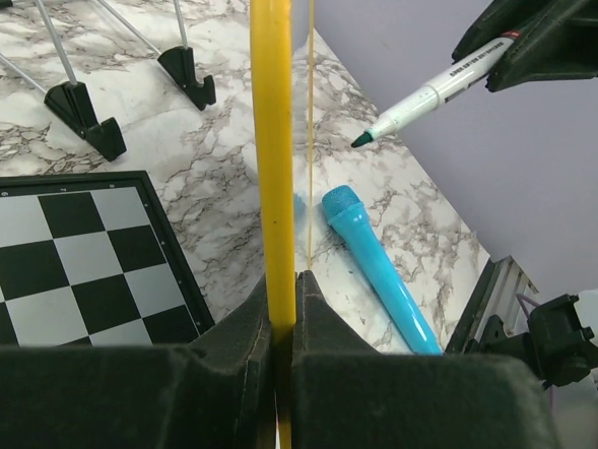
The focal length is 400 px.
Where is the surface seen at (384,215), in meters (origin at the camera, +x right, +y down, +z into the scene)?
(0.127, -0.013, 0.590)

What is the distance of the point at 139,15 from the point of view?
0.485 metres

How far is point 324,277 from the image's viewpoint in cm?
44.4

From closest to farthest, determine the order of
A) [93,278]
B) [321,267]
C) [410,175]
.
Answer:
[93,278]
[321,267]
[410,175]

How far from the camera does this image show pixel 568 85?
2.086 ft

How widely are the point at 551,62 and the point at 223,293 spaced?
289 mm

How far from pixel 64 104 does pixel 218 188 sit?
15.3 centimetres

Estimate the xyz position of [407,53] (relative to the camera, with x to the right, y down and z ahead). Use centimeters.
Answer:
(21.0, -33.0, 76.4)

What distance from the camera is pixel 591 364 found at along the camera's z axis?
0.459 m

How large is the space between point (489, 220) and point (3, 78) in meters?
0.778

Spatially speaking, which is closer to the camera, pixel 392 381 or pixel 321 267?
pixel 392 381

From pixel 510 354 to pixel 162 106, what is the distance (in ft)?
1.770

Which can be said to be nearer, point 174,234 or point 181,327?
point 181,327

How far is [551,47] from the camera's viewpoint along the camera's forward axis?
0.493ft

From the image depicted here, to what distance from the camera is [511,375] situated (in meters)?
0.033

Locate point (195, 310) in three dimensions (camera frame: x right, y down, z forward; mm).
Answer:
(-80, 66, 308)

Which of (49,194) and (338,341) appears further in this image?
(49,194)

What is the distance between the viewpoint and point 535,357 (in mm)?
500

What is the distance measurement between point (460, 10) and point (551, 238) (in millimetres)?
445

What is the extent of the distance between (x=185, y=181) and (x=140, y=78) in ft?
0.436

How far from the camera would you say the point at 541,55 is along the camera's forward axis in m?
0.149

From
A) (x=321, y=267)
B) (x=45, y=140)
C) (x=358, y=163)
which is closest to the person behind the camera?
(x=45, y=140)

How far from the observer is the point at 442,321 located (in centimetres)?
54.1
